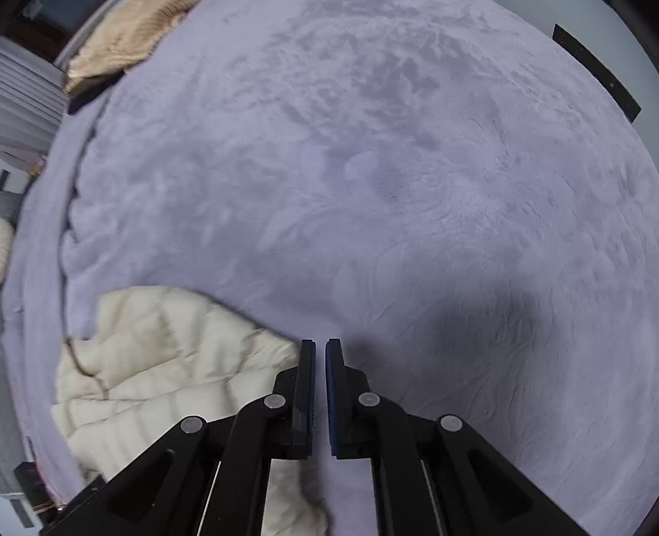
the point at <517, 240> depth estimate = 5.1 inches
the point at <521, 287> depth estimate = 4.9 inches
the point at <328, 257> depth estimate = 6.2 inches
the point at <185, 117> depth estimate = 9.4 inches
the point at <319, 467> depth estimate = 5.6 inches
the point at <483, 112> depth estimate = 5.8 inches
